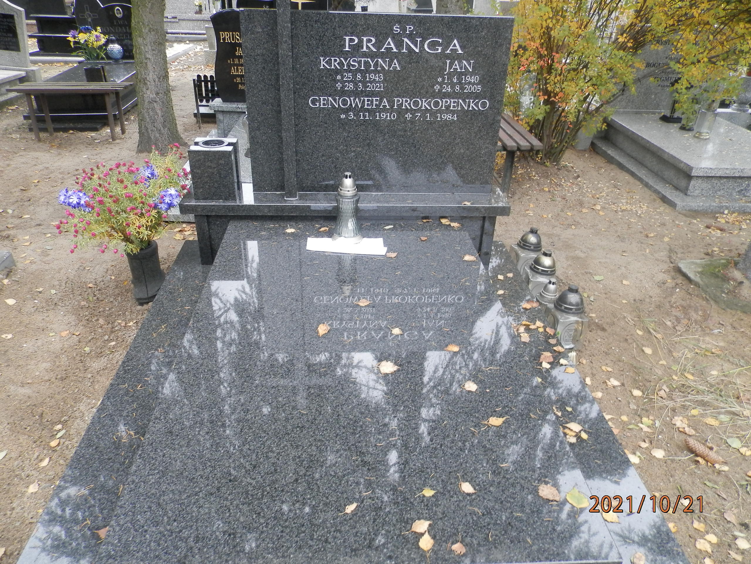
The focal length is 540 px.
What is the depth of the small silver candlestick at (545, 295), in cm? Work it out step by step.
Edge pixels: (556, 280), (539, 302)
Real size ≈ 12.7 cm
Size in the image = √((556 - 539)² + (302 - 280)²) = 28 px
Depth = focal length · real size / size in the image = 540 · 12.7 / 28 = 244.9 cm
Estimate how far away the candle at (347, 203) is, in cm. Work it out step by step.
Edge pixels: (350, 172), (343, 240)
Real size ≈ 29.5 cm
Size in the image = √((350 - 343)² + (240 - 172)²) = 68 px
Depth = focal length · real size / size in the image = 540 · 29.5 / 68 = 234.3 cm
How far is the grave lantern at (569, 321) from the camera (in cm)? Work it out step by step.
Edge pixels: (561, 291), (579, 349)
Real size ≈ 26.5 cm
Size in the image = √((579 - 561)² + (349 - 291)²) = 61 px
Depth = focal length · real size / size in the image = 540 · 26.5 / 61 = 234.6 cm
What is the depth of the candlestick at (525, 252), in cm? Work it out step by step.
Edge pixels: (534, 227), (523, 277)
Real size ≈ 27.3 cm
Size in the image = √((534 - 523)² + (277 - 227)²) = 51 px
Depth = focal length · real size / size in the image = 540 · 27.3 / 51 = 289.1 cm
